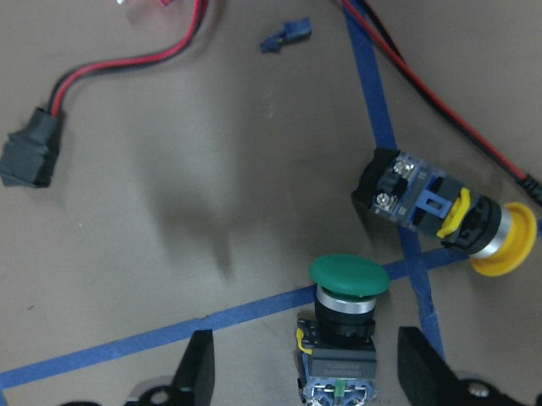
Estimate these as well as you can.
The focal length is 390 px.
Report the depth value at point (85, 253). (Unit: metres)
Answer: ~0.201 metres
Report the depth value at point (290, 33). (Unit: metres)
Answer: ~0.187 metres
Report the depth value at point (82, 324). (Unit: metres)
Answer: ~0.208 metres
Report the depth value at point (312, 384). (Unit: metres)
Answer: ~0.194 metres
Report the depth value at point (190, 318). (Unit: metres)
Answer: ~0.211 metres
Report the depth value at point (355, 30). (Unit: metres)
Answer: ~0.190 metres
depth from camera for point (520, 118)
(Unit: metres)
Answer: ~0.204 metres
